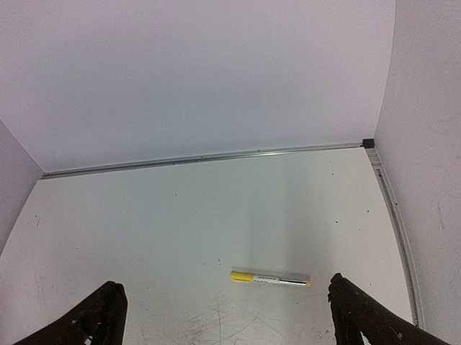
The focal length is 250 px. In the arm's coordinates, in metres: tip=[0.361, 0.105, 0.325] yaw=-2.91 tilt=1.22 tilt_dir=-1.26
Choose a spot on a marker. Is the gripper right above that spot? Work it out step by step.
Marker: at (238, 277)
Where the gripper would land: (269, 342)
Offset right in the image: about -0.047 m
Offset up in the image: about 0.121 m
Image right, in the arm's axes = (cos(yaw), sin(yaw)) = (cos(-2.91), sin(-2.91)) = (-0.973, -0.230)
Image up, in the arm's axes = (-sin(yaw), cos(yaw)) = (0.230, -0.973)
Move = offset right * image right + offset up * image up = -0.047 * (-0.973, -0.230) + 0.121 * (0.230, -0.973) = (0.074, -0.107) m
New position = tip + move = (0.361, 0.105) + (0.074, -0.107) = (0.435, -0.002) m
Distance to move = sqrt(0.074^2 + (-0.107)^2) = 0.130 m
Lined up (within 0.02 m)? 0.130 >= 0.02, so no
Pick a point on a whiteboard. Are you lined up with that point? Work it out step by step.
Whiteboard: at (166, 231)
Where the gripper would land: (269, 342)
Offset right in the image: about -0.203 m
Offset up in the image: about 0.234 m
Image right, in the arm's axes = (cos(yaw), sin(yaw)) = (cos(-2.91), sin(-2.91)) = (-0.973, -0.230)
Image up, in the arm's axes = (-sin(yaw), cos(yaw)) = (0.230, -0.973)
Move = offset right * image right + offset up * image up = -0.203 * (-0.973, -0.230) + 0.234 * (0.230, -0.973) = (0.251, -0.181) m
New position = tip + move = (0.361, 0.105) + (0.251, -0.181) = (0.612, -0.076) m
Distance to move = sqrt(0.251^2 + (-0.181)^2) = 0.309 m
Lined up (within 0.02 m)? 0.309 >= 0.02, so no
